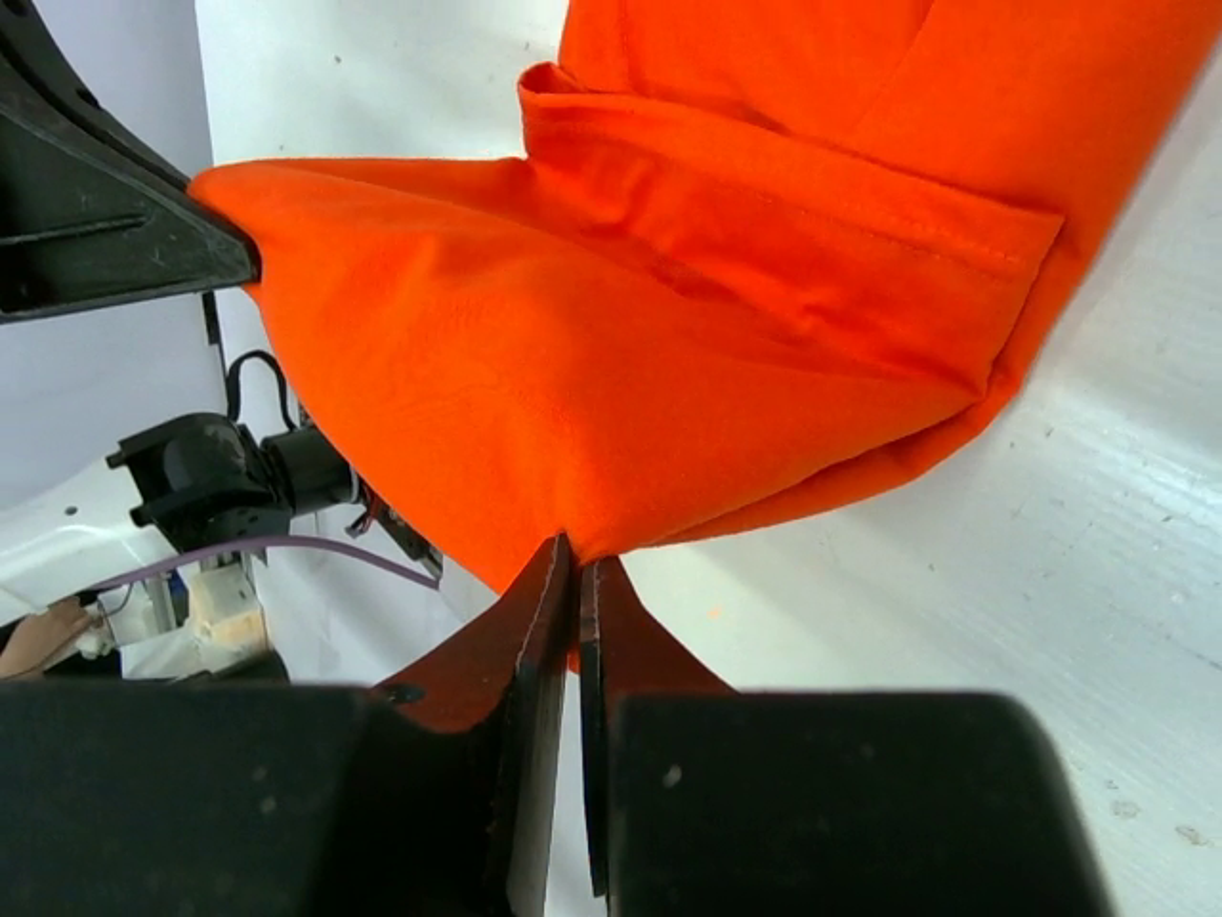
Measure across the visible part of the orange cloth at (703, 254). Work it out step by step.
Physical span: about 23.1 cm
Endpoints: (279, 355), (1152, 149)
Apparent span = sqrt((1152 - 279)^2 + (355 - 149)^2) = 897 px
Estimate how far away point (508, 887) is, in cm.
6.8
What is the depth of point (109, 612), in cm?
126.9
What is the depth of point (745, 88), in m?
0.233
